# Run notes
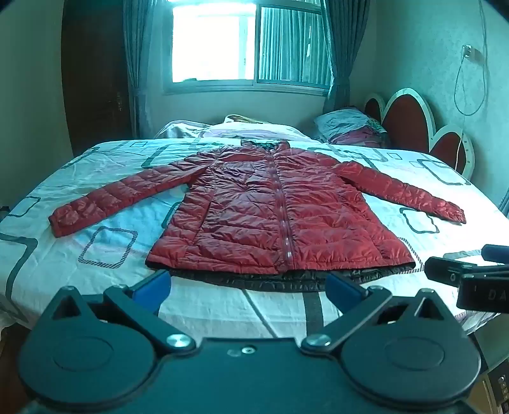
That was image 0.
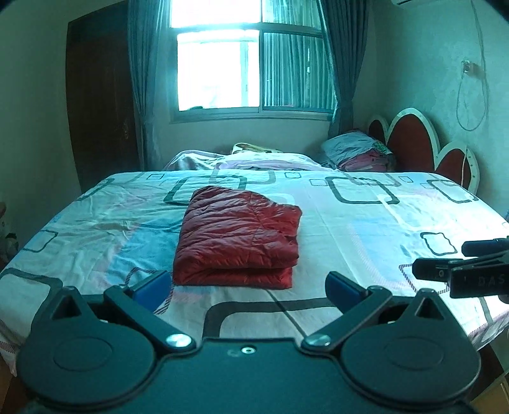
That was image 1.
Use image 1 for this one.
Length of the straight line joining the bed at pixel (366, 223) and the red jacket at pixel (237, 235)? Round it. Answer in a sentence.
Between the bed at pixel (366, 223) and the red jacket at pixel (237, 235), the distance is 0.38 meters.
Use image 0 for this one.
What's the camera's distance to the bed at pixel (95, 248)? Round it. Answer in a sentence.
Measured from the camera, the bed at pixel (95, 248) is 0.37 meters away.
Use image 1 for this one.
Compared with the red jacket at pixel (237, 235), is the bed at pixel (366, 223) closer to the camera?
no
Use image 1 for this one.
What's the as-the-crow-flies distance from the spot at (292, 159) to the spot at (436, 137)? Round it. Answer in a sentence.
The estimated distance from the spot at (436, 137) to the spot at (292, 159) is 1.08 meters.
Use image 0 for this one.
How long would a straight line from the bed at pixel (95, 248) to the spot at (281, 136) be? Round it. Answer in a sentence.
A straight line from the bed at pixel (95, 248) to the spot at (281, 136) would be 0.93 meters long.
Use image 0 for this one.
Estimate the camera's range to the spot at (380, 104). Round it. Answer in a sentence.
The photo places the spot at (380, 104) at a depth of 1.72 meters.
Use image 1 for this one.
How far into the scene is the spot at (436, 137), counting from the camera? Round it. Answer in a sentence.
The camera sees the spot at (436, 137) at a depth of 1.19 meters.
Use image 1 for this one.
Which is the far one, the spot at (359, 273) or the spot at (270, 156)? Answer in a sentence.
In terms of distance to the camera, between the spot at (359, 273) and the spot at (270, 156) the larger belongs to the spot at (270, 156).
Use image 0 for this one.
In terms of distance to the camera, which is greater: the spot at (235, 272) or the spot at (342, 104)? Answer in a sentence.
Between the spot at (235, 272) and the spot at (342, 104), the one lying at greater depth is the spot at (342, 104).
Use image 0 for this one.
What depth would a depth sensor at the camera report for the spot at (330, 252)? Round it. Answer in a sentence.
From the look of it, the spot at (330, 252) is 0.37 meters from the camera.
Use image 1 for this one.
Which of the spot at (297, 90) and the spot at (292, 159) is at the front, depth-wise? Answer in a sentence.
For the spot at (297, 90) versus the spot at (292, 159), closer to the camera is the spot at (292, 159).
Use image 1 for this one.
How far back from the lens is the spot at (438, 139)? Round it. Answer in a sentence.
From the look of it, the spot at (438, 139) is 1.21 meters from the camera.
